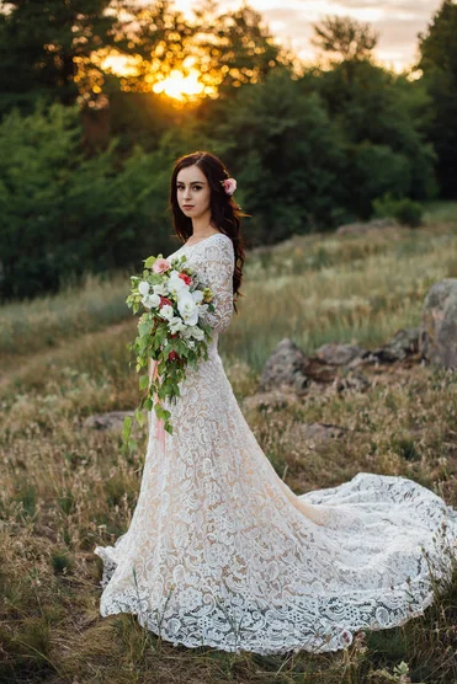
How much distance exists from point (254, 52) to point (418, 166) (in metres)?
11.5

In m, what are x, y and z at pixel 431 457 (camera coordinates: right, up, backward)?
(1.66, -0.94, -5.89)

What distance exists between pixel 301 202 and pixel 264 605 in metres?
32.5

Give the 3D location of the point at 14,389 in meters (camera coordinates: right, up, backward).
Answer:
(-2.81, -0.62, -9.43)

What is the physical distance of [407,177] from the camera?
38.6m

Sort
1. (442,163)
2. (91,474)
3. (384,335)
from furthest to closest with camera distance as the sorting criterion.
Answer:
(442,163)
(384,335)
(91,474)

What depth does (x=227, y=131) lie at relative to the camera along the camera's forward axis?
3278cm

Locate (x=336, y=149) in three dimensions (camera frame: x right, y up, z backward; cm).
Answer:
(535, 951, -3545)

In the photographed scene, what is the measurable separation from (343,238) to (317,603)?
20.1 metres

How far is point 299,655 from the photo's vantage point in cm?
352

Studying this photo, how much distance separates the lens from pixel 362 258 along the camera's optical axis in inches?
711

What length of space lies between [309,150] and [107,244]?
1571 centimetres

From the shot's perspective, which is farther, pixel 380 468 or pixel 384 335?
pixel 384 335

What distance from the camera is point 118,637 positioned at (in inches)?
147

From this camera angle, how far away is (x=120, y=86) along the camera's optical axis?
91.9 ft

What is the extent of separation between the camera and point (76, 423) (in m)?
7.40

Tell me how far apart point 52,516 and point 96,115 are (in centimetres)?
2600

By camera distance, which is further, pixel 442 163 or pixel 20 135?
pixel 442 163

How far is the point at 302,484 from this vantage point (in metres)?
5.74

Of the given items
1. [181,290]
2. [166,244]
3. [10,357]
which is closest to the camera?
[181,290]

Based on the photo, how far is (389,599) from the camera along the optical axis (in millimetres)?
3808

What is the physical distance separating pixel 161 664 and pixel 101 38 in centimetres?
2687

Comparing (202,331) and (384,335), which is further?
(384,335)
